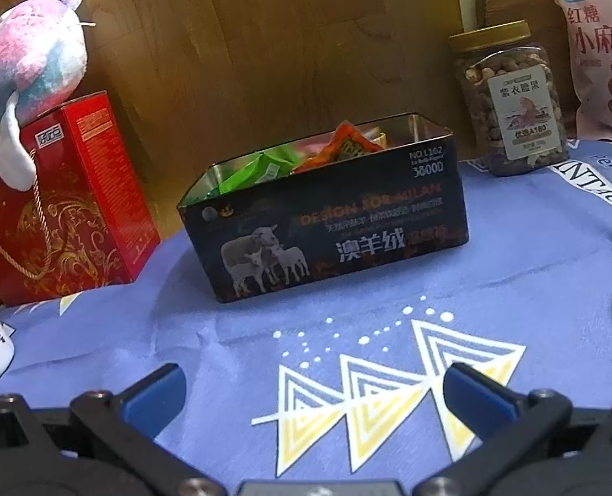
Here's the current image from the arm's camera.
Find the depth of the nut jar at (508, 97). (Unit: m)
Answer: 0.346m
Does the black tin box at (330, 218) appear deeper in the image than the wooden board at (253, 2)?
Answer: No
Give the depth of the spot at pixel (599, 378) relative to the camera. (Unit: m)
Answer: 0.157m
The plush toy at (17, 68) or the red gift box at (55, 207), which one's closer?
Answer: The plush toy
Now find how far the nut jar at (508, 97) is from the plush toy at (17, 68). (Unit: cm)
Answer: 45.7cm
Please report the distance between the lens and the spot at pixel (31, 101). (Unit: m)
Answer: 0.310m
